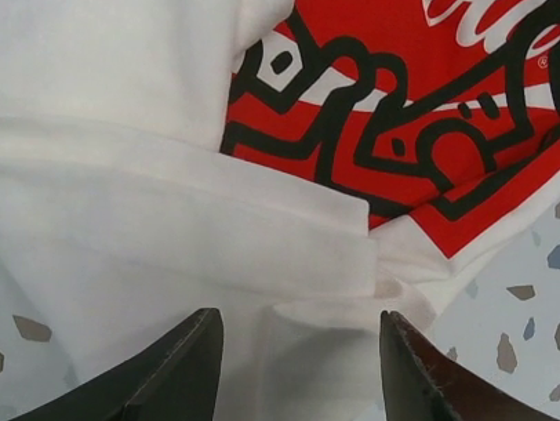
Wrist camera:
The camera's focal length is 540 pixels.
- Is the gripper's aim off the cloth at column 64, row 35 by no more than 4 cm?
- no
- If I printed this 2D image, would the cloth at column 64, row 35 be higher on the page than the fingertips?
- yes
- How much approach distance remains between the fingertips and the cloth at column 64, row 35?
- 0.080 m
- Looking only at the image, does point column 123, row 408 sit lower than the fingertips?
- yes
